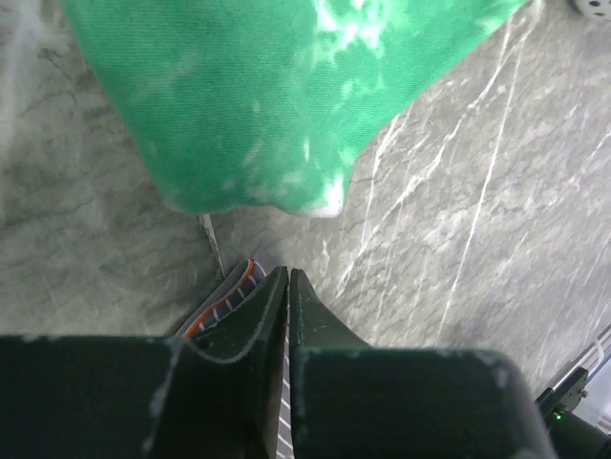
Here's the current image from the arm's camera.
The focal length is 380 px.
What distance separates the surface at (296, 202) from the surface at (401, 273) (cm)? 14 cm
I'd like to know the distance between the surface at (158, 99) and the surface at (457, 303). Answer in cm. 26 cm
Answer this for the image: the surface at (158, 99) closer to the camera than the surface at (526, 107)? Yes
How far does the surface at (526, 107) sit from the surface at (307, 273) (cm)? 19 cm
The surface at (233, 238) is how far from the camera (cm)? 16 cm
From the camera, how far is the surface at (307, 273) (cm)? 19 cm
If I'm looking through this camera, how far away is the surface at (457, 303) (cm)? 28 cm
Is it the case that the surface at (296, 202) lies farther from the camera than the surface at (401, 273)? No
